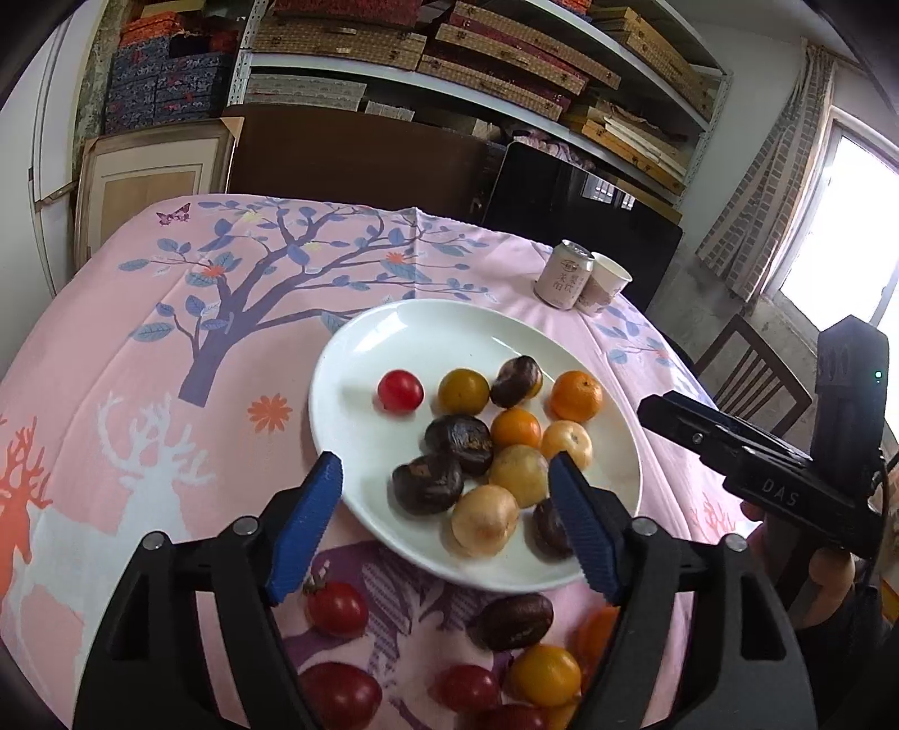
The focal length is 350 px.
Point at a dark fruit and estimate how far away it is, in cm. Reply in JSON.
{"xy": [514, 621], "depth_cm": 13.6}
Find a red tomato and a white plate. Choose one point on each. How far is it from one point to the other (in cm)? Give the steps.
Red tomato: at (400, 392), depth: about 23.2 cm
White plate: at (360, 360), depth: about 25.2 cm
Gap in the image plane: about 4.0 cm
Depth gap = 25.2 - 23.2 = 2.0 cm
Total distance = sqrt(gap in the image plane^2 + depth gap^2) = sqrt(4.0^2 + 2.0^2) = 4.5 cm
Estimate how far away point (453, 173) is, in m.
1.034
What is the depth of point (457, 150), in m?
0.986
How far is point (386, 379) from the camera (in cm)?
23.4
